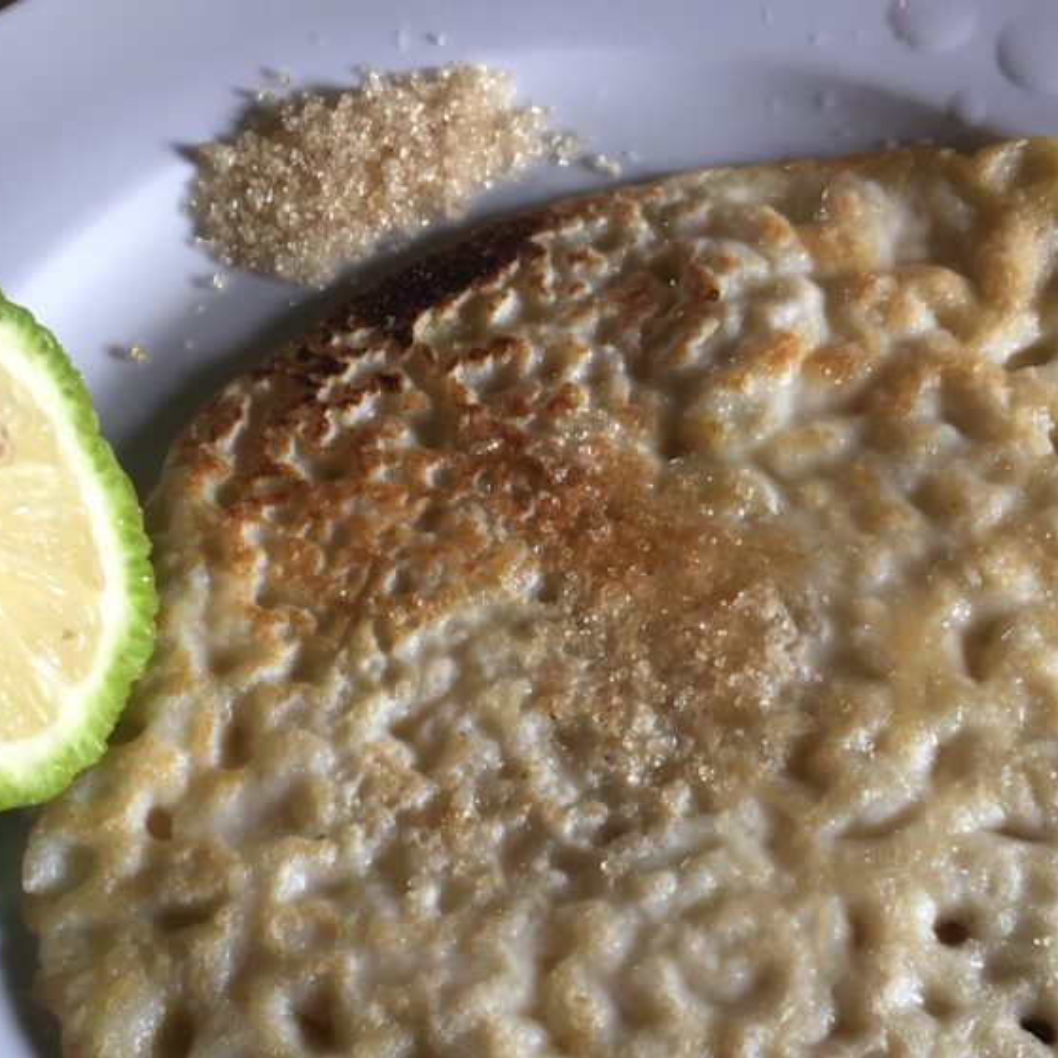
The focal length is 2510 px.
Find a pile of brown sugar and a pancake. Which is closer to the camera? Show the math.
Pile of brown sugar: at (360, 167), depth ≈ 29.1 cm
Pancake: at (723, 780), depth ≈ 25.4 cm
Compare the depths: 25.4 < 29.1
Closer to the camera: pancake
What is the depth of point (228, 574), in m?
0.267
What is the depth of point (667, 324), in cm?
27.8
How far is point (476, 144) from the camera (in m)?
0.293
